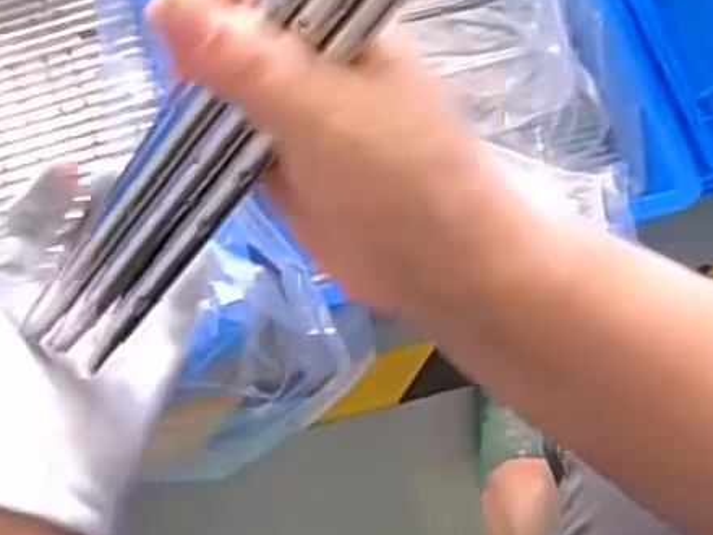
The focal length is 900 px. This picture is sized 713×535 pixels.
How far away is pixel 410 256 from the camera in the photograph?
0.237 metres

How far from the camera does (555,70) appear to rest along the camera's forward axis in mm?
711

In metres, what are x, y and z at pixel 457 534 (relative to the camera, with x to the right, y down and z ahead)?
(0.070, 0.191, 0.689)

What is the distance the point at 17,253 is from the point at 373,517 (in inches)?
17.87

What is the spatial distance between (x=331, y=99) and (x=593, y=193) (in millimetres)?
508

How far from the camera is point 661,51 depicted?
69.5 centimetres

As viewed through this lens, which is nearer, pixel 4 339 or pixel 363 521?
pixel 4 339

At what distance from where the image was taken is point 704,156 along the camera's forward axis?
2.275 feet

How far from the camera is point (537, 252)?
0.236 metres

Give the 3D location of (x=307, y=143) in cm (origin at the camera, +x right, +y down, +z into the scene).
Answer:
(-1.2, -3.0, 21.8)

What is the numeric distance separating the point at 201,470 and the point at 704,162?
1.387 ft

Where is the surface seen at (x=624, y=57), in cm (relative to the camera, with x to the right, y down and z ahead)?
(20.0, -16.0, 70.4)

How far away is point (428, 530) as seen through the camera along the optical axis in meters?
0.694

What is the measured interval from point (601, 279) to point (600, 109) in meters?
0.511

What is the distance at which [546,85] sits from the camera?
2.366ft

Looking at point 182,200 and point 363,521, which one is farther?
point 363,521

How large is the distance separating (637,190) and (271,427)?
0.333 m

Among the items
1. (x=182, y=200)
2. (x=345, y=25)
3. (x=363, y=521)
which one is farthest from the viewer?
(x=363, y=521)

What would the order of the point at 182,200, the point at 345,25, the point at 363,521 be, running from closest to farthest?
the point at 345,25
the point at 182,200
the point at 363,521

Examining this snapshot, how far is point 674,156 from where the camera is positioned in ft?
2.293

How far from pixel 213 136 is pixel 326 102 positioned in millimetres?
39

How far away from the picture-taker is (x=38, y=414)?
262mm
